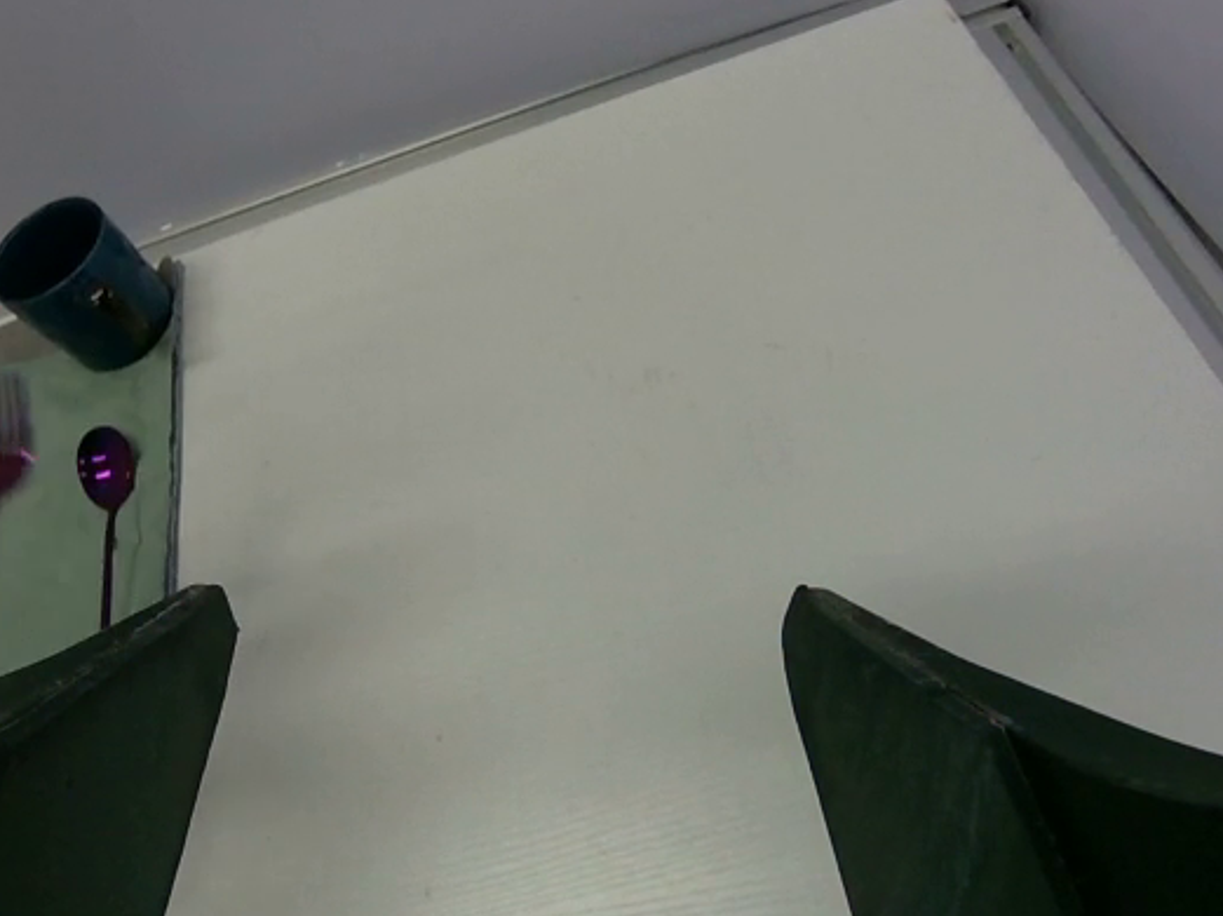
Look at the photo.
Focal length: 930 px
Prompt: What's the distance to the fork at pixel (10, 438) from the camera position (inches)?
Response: 25.0 in

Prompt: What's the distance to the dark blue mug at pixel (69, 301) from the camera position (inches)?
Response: 22.8 in

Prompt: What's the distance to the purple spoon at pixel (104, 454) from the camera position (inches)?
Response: 22.7 in

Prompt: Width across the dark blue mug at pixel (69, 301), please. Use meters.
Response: 0.080 m

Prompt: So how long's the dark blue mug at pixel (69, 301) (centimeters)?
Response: 11.6 cm

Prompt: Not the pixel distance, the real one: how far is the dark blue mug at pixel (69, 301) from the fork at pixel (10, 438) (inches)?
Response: 4.7 in

